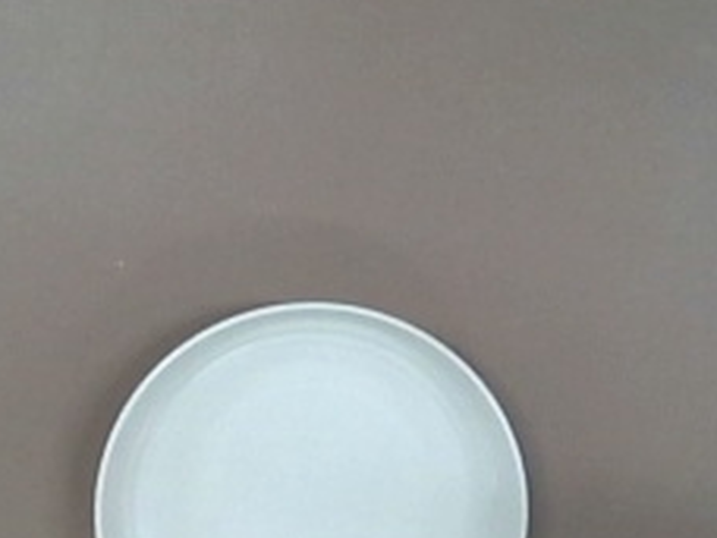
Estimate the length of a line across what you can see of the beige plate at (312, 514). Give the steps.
Actual span ≈ 20.0 cm
Opposite edges: (95, 512), (529, 512)
Span in pixels = 529 − 95 = 434 px
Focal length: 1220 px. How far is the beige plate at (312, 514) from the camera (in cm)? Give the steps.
Depth = focal length × actual span ÷ span in pixels = 1220 × 20.0 ÷ 434 = 56.2 cm
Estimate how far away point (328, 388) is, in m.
0.57
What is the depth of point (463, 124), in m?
0.56
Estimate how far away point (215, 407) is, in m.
0.57
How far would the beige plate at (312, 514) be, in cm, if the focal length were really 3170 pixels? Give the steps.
Depth = focal length × actual span ÷ span in pixels = 3170 × 20.0 ÷ 434 = 146.1 cm
